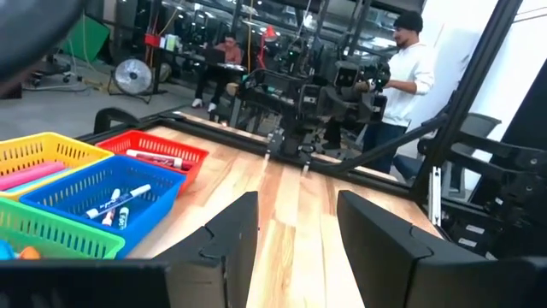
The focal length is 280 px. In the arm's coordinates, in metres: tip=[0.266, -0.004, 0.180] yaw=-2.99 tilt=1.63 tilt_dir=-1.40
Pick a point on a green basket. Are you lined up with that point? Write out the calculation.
Green basket: at (61, 238)
Going straight down, the gripper lands: below the image
Offset right in the image ≈ -0.183 m
Offset up in the image ≈ 0.127 m
Image right, in the arm's axes = (cos(yaw), sin(yaw)) = (cos(-2.99), sin(-2.99)) = (-0.989, -0.151)
Image up, in the arm's axes = (-sin(yaw), cos(yaw)) = (0.151, -0.989)
Move = offset right · image right + offset up · image up = -0.183 · (-0.989, -0.151) + 0.127 · (0.151, -0.989) = (0.200, -0.098) m
New position = tip + move = (0.266, -0.004) + (0.200, -0.098) = (0.466, -0.102) m
Length of the move = √(0.200² + (-0.098)²) = 0.223 m
Lined up (within 0.02 m)? 0.223 ≥ 0.02, so no
